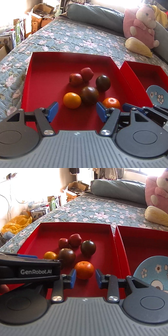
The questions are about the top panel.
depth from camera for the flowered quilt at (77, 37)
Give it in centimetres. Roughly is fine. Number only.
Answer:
41
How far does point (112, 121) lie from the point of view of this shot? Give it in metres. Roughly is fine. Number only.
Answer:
0.08
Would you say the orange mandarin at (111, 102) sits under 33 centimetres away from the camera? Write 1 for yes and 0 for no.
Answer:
1
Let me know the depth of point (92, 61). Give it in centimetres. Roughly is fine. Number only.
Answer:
29
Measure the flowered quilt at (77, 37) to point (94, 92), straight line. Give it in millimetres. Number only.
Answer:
324
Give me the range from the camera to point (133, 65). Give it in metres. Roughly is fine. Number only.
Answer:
0.27
